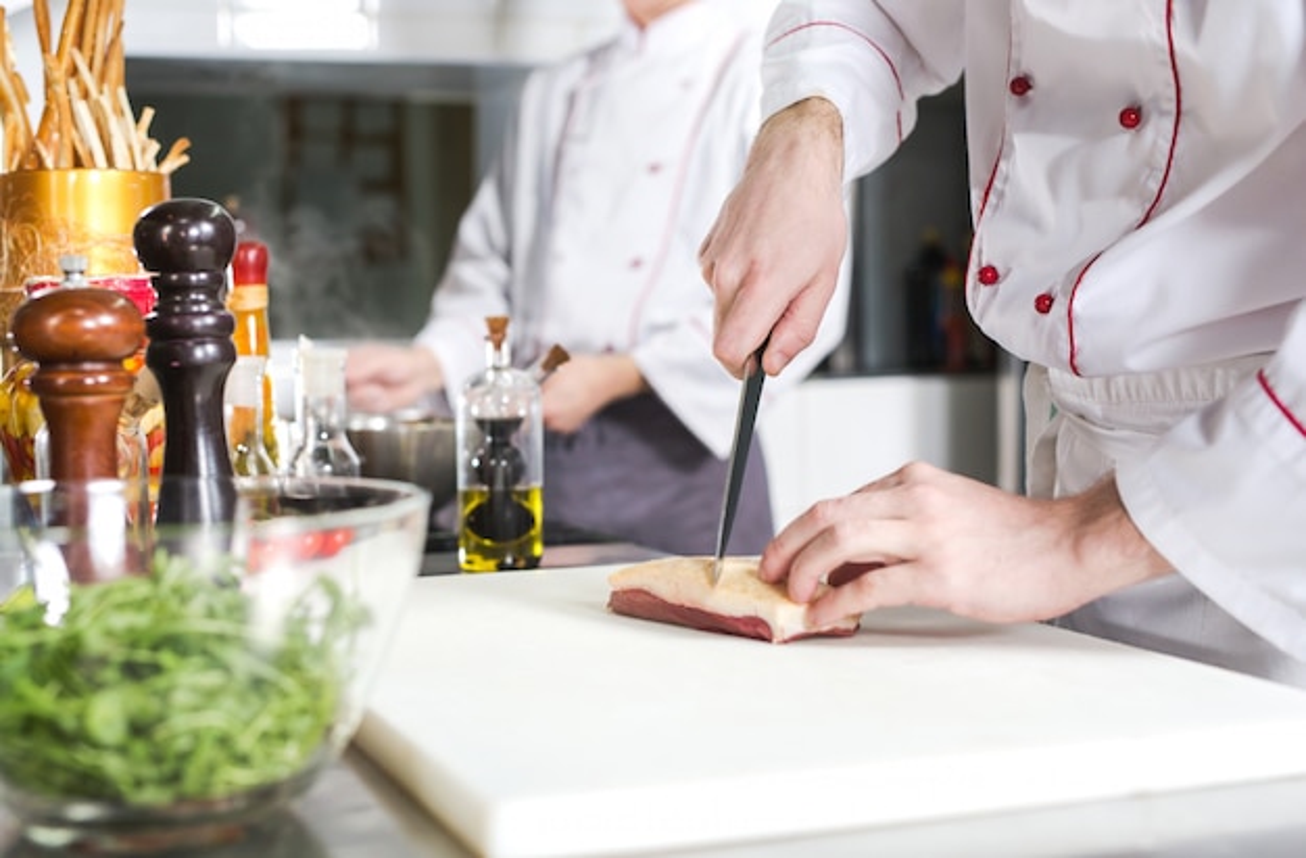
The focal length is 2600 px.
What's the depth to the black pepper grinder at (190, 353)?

About 4.8 ft.

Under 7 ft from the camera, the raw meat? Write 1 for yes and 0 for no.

1

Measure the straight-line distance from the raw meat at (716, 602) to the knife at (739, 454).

About 0.5 ft.

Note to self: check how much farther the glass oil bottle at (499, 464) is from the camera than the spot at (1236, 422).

About 1.6 ft.

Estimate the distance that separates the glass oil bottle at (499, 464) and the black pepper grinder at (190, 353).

About 1.8 ft.

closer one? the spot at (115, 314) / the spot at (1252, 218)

The spot at (115, 314).

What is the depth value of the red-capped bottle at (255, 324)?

About 6.1 ft.

